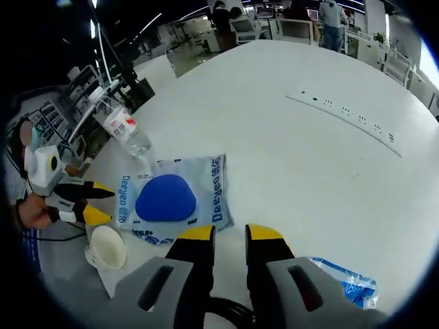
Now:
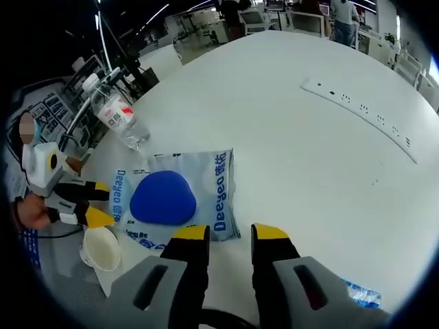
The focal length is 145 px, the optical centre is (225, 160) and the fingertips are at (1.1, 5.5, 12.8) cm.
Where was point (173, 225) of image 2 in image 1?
[176, 221]
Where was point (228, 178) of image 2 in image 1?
[222, 177]
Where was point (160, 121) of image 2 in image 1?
[159, 131]
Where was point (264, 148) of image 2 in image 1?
[252, 151]
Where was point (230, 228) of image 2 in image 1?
[226, 218]
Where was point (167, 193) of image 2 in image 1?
[170, 193]
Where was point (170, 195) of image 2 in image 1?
[173, 195]
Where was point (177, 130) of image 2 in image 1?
[176, 139]
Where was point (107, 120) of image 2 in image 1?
[112, 130]
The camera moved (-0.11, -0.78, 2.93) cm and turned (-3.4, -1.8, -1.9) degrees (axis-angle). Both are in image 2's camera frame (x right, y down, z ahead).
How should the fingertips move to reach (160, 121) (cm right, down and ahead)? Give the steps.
In image 1: (159, 131)
Lens distortion: small
Corrected for the turn = (159, 131) rotated by (3.4, 1.8, 1.9) degrees = (165, 120)
Shift in x = 165 − 160 = 5 px, too small to triangulate
Estimated depth ≈ 27.6 cm
Right of the camera ≈ -13.6 cm
Down from the camera ≈ -8.2 cm
From the fingertips = (right, down, depth) − fingertips = (-13.6, -8.2, 27.6) − (1.1, 5.5, 12.8) = (-14.7, -13.7, 14.8) cm
If I closed now, would that point be between the fingertips? no
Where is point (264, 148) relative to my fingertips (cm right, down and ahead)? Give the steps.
In image 1: (252, 151)
Lens distortion: small
Corrected for the turn = (252, 151) rotated by (3.4, 1.8, 1.9) degrees = (257, 143)
Shift in x = 257 − 264 = -7 px, too small to triangulate
Estimated depth ≈ 17.5 cm
Right of the camera = (x − centre x) × depth ÷ focal length = (264 − 225) × 17.5 ÷ 145 = 4.7 cm
Down from the camera = (y − centre y) × depth ÷ focal length = (148 − 160) × 17.5 ÷ 145 = -1.4 cm
From the fingertips = (right, down, depth) − fingertips = (4.7, -1.4, 17.5) − (1.1, 5.5, 12.8) = (3.6, -6.9, 4.7) cm
If I closed now, would that point be between the fingertips? no
